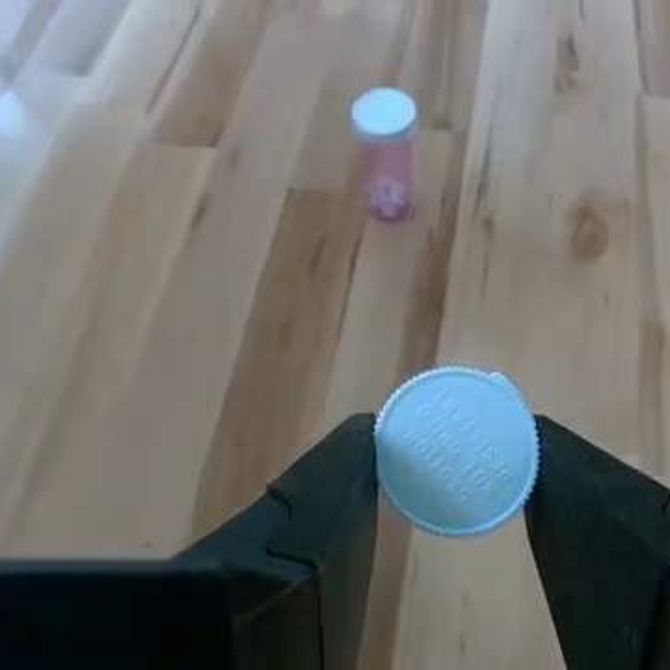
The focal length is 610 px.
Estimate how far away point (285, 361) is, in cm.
26.5
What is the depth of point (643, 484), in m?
0.08
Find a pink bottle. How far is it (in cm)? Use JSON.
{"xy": [386, 108], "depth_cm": 24.8}
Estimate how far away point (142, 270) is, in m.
0.29
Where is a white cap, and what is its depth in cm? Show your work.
Position in the image: (456, 427)
Endpoints: (455, 369), (455, 535)
Apparent size = 535 − 369 = 166 px
Real size ≈ 2.5 cm
Depth = focal length × real size ÷ apparent size = 610 × 2.5 ÷ 166 = 9.2 cm
